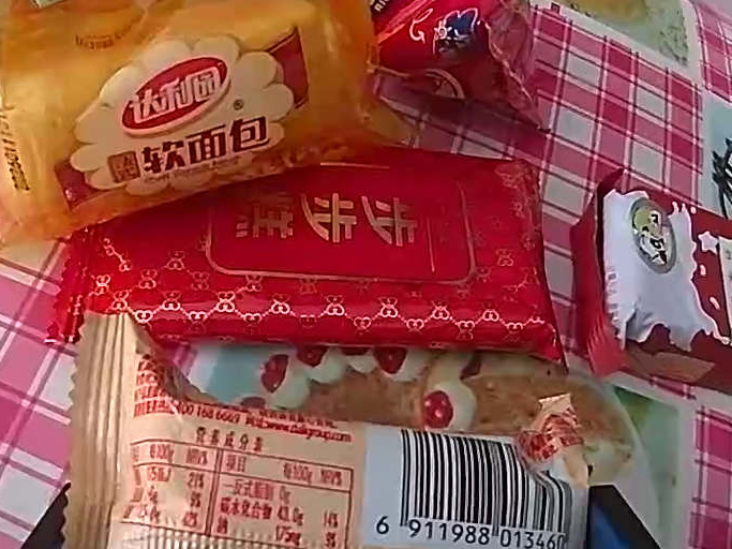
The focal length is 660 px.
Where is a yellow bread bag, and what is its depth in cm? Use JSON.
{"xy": [125, 94], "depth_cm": 10.4}
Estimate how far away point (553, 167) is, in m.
0.18
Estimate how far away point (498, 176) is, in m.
0.16
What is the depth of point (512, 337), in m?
0.14
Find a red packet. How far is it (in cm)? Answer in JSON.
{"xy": [418, 250], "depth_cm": 14.8}
